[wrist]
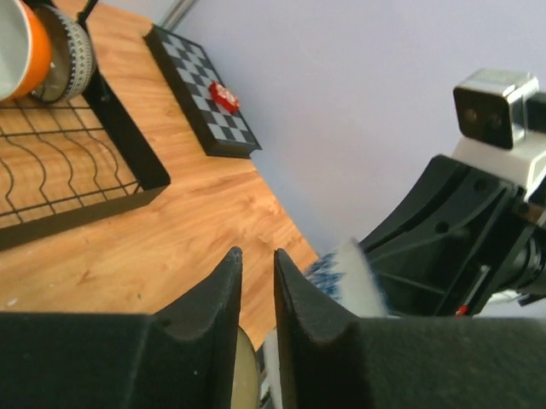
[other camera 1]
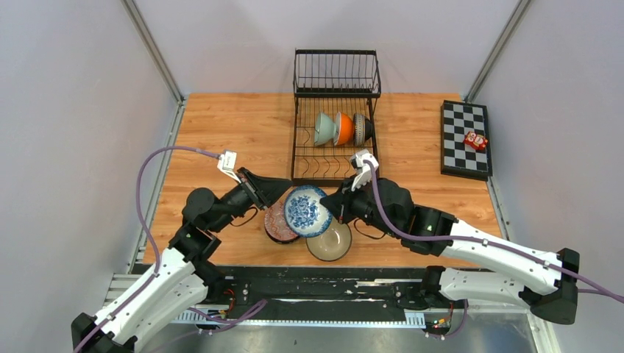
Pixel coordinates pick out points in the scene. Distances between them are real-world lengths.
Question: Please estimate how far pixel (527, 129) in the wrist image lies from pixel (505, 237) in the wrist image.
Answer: about 0.066 m

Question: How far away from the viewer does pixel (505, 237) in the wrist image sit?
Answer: about 0.224 m

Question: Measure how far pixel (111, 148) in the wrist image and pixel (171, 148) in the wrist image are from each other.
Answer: about 0.150 m

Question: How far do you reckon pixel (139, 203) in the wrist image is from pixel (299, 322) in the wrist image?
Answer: about 0.434 m

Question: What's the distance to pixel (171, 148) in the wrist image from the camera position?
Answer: about 0.640 m

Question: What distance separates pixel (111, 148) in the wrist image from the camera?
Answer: about 0.499 m

